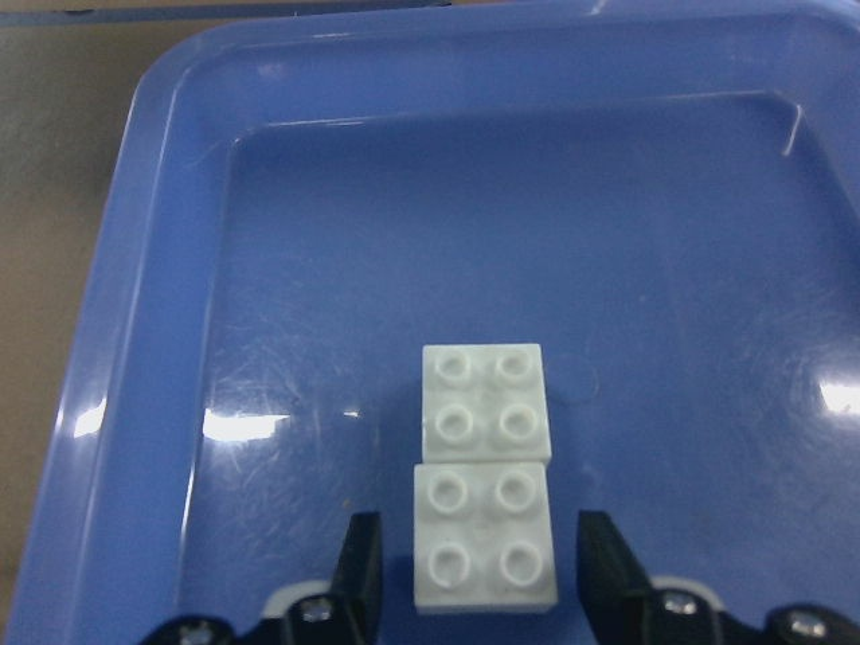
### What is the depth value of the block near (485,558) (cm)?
14.2 centimeters

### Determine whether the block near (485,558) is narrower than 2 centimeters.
Nope

